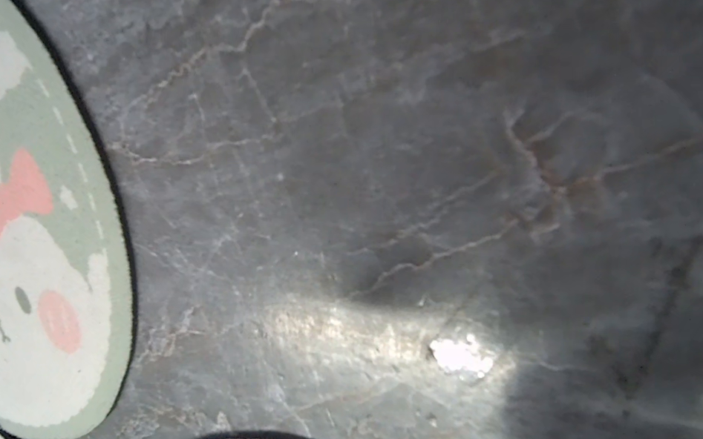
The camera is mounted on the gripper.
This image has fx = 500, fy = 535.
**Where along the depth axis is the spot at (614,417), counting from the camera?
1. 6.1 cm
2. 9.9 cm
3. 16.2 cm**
2

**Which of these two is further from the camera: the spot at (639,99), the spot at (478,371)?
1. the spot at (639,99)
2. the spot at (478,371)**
2

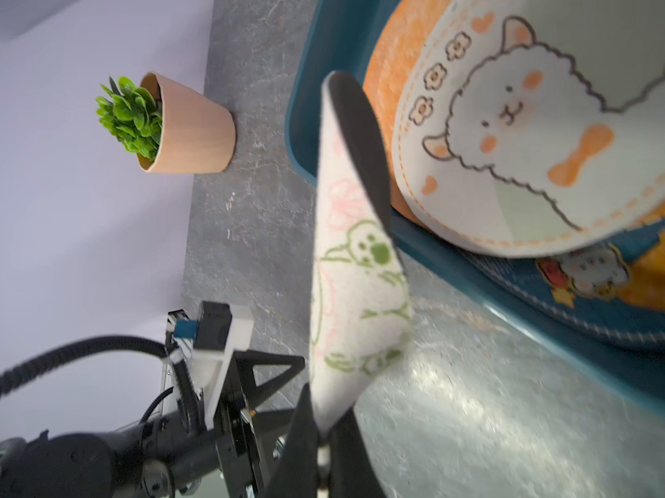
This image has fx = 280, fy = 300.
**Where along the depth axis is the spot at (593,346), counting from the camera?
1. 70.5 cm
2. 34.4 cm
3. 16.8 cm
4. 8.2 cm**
3

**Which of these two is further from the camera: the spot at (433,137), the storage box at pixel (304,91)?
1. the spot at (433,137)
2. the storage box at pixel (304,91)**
2

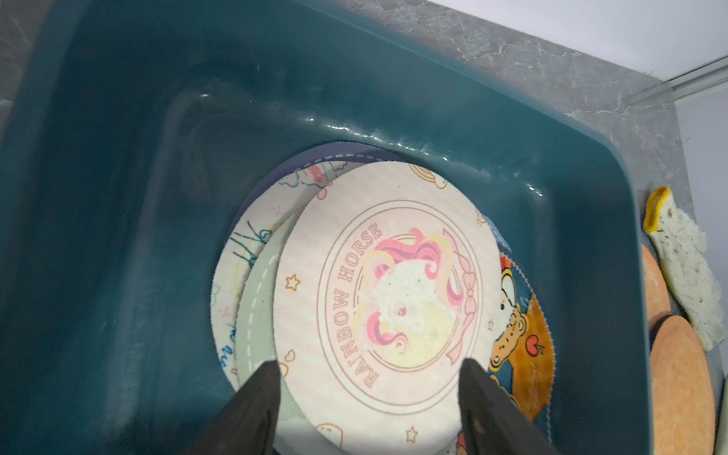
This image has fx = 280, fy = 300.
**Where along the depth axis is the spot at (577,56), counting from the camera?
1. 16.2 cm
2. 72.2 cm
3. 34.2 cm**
3

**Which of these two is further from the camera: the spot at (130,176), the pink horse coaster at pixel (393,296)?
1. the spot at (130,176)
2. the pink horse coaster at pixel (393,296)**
2

